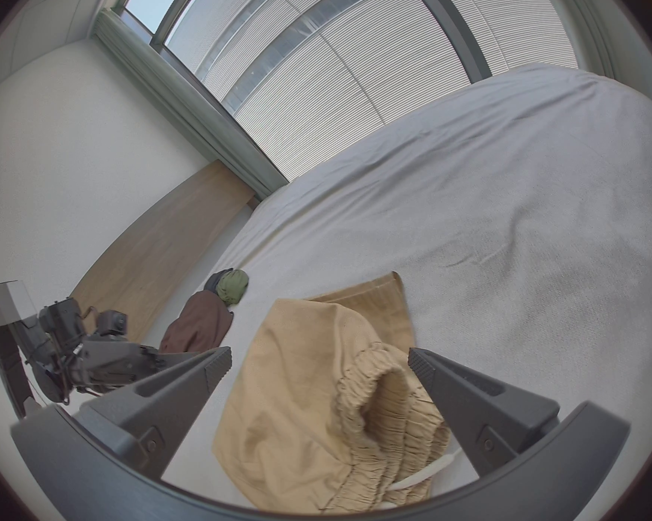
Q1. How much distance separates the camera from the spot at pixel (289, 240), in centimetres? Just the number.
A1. 51.6

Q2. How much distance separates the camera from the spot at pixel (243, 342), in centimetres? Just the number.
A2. 33.9

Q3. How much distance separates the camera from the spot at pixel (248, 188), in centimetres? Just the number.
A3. 132.9

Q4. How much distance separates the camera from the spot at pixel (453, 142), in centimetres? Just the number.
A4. 33.7

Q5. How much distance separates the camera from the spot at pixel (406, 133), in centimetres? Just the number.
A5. 55.9

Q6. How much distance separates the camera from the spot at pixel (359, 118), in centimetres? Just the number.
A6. 96.6

